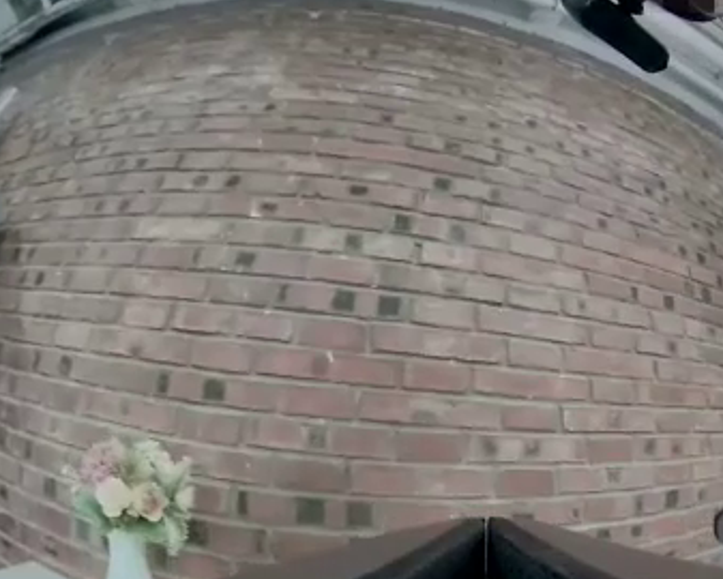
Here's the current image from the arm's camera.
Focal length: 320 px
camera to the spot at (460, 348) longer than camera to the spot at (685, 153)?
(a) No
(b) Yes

(a)

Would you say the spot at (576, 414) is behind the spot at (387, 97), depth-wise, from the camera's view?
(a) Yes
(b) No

(b)

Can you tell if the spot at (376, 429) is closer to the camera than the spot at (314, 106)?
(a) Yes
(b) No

(a)

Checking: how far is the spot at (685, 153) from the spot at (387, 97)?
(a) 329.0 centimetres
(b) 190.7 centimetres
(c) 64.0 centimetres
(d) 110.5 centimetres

(d)

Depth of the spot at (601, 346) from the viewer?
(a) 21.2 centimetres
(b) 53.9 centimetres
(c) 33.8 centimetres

(b)

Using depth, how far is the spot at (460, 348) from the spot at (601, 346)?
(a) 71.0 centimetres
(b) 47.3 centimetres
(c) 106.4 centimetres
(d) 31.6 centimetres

(d)

